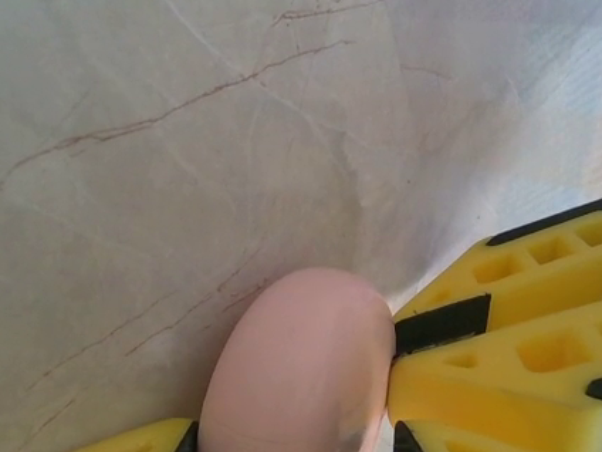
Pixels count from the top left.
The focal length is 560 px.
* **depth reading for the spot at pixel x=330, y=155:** 0.11 meters.
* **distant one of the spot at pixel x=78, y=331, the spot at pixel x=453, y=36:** The spot at pixel x=453, y=36.
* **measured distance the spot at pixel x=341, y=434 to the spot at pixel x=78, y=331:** 0.05 meters.
